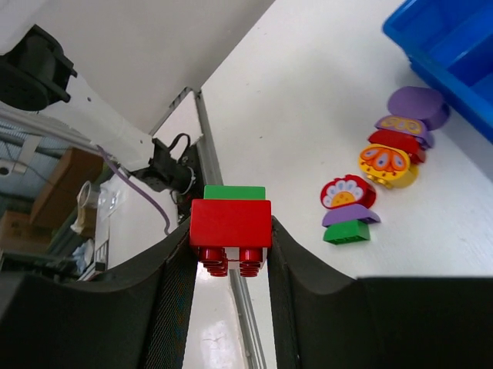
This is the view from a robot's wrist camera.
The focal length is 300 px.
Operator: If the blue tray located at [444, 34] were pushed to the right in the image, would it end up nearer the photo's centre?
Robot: No
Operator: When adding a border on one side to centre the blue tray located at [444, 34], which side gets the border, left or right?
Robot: Right
